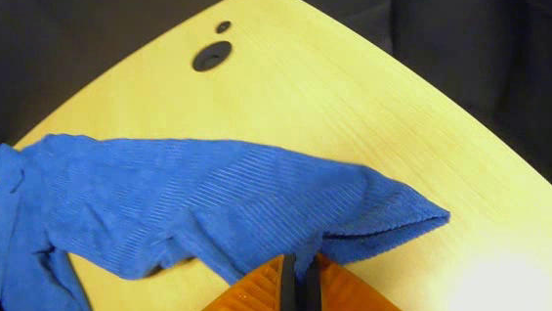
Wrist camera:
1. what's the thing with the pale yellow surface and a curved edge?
it looks like a wooden table top.
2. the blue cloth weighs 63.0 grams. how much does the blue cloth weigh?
the blue cloth weighs 63.0 grams.
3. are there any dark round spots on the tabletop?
yes, there are.
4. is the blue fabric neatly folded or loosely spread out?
it's loosely spread out and a bit crumpled.
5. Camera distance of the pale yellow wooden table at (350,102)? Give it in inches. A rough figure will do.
From the viewpoint of this photo, the pale yellow wooden table at (350,102) is 9 inches away.
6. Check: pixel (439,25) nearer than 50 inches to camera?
yes
